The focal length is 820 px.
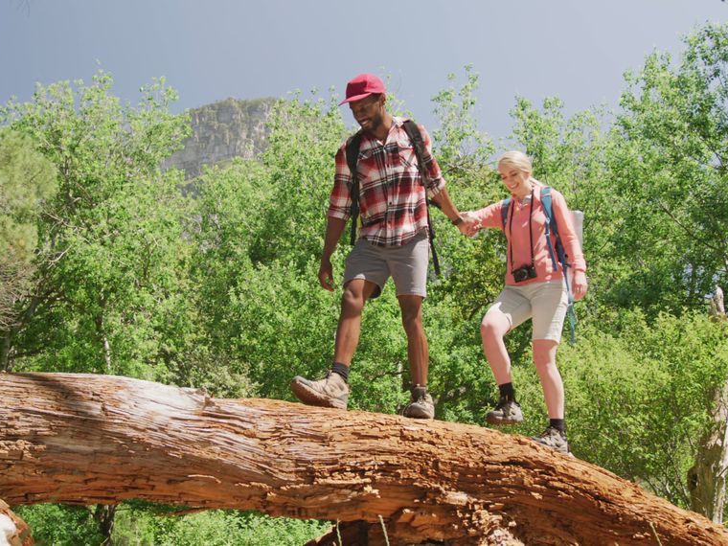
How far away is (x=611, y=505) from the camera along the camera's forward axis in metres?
4.90

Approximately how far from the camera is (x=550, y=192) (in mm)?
5430

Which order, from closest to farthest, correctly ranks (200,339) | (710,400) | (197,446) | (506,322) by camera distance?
(197,446), (506,322), (710,400), (200,339)

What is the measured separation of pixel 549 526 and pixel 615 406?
1126cm

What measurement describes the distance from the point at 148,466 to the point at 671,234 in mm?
22218

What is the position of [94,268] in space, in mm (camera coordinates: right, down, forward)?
(-7180, -115, 21875)

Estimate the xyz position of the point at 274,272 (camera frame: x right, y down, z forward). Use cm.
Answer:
(-246, -1, 2255)

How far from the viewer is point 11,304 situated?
20.3m

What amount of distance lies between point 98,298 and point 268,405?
19.4 meters

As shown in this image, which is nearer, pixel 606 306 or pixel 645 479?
pixel 645 479

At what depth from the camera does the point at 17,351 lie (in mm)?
26203

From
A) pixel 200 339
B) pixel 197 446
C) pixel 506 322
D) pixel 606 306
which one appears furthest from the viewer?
pixel 200 339

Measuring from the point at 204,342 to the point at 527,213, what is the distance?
2324 cm

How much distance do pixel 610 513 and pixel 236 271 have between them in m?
22.2

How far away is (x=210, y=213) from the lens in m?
31.4

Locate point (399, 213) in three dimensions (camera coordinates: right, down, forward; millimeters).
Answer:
(229, -381, 5230)

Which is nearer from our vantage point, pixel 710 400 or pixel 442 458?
pixel 442 458

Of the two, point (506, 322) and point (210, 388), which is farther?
point (210, 388)

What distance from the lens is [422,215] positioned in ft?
17.4

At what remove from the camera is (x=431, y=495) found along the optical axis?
476 centimetres

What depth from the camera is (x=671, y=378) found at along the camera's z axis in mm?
14836

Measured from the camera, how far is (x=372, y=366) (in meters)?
19.9

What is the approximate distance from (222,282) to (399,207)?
2190 cm
